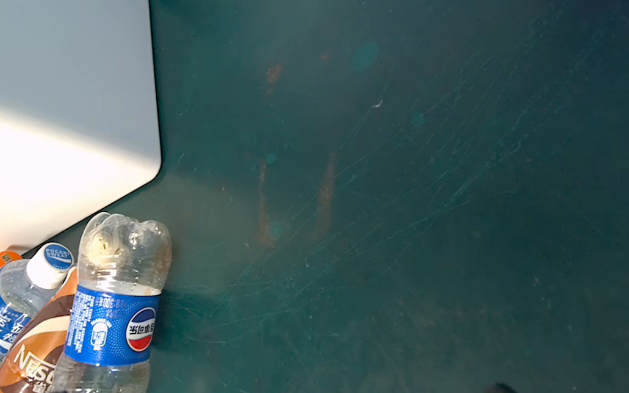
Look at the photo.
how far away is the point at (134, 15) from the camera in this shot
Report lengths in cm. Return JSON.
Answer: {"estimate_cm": 34.7}
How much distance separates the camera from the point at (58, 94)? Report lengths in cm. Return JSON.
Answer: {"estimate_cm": 24.8}
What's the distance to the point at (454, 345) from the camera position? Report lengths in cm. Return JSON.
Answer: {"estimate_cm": 20.4}
